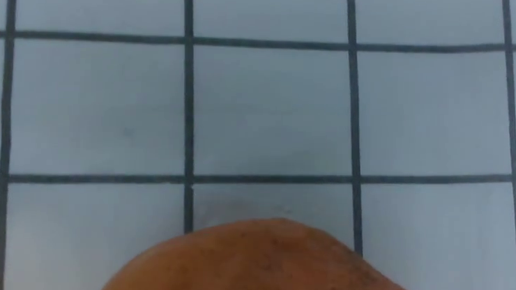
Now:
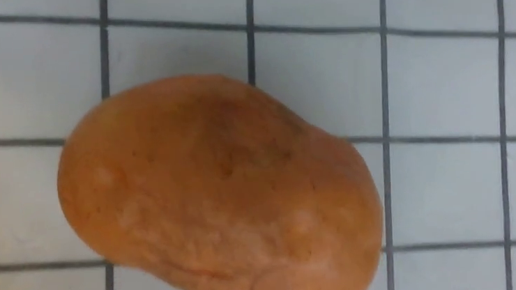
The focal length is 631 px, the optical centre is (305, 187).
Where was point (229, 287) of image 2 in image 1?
out of view
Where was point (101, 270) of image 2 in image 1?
out of view
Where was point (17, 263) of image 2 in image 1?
out of view
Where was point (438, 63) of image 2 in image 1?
out of view
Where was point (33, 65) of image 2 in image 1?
[105, 232]
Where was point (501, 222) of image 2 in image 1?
out of view
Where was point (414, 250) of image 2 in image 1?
out of view
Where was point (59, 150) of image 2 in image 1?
out of view
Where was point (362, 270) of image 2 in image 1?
out of view
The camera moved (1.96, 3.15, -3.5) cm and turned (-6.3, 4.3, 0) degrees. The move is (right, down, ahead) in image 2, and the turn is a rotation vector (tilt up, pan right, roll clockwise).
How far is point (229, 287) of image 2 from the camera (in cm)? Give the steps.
Match in image 1: out of view, so can't triangulate
Estimated depth ≈ 16.6 cm
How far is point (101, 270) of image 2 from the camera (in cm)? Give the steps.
Match in image 1: out of view, so can't triangulate
Estimated depth ≈ 20.0 cm
